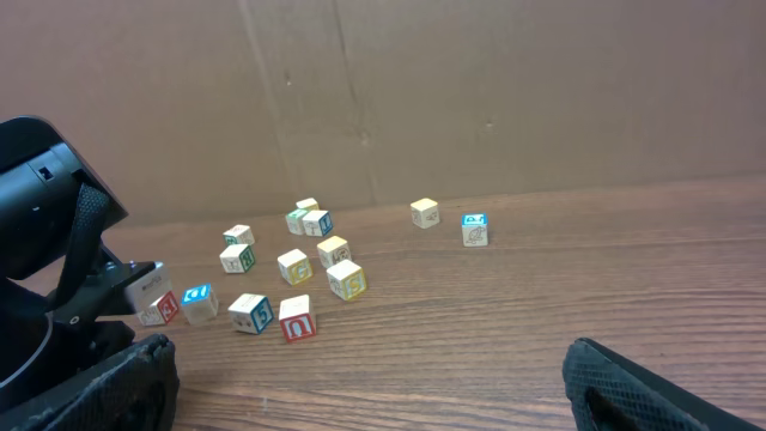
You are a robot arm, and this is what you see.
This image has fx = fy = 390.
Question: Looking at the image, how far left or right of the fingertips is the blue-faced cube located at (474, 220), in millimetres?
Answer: Around 115 millimetres to the right.

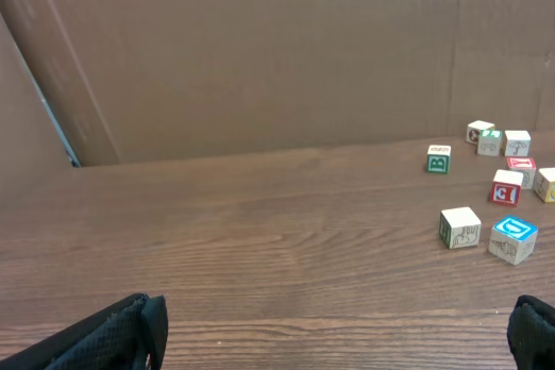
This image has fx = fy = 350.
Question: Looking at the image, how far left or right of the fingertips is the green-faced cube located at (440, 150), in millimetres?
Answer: Around 164 millimetres to the right.

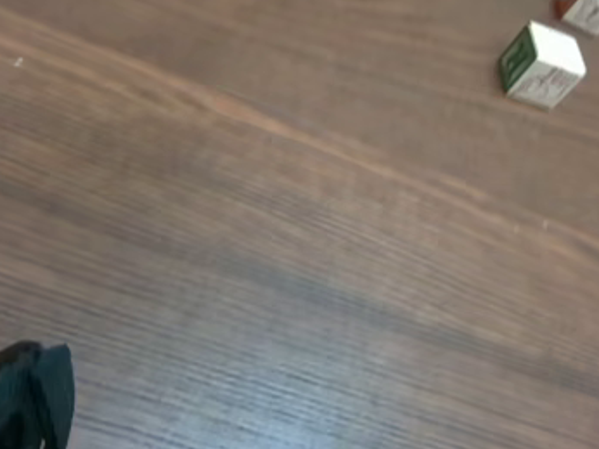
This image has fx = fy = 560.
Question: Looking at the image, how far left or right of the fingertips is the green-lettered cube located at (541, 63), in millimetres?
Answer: Around 111 millimetres to the right.

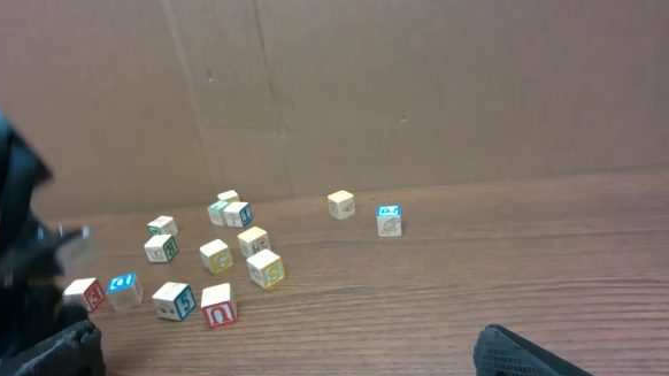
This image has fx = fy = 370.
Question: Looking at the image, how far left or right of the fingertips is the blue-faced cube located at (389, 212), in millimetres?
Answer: Around 115 millimetres to the right.

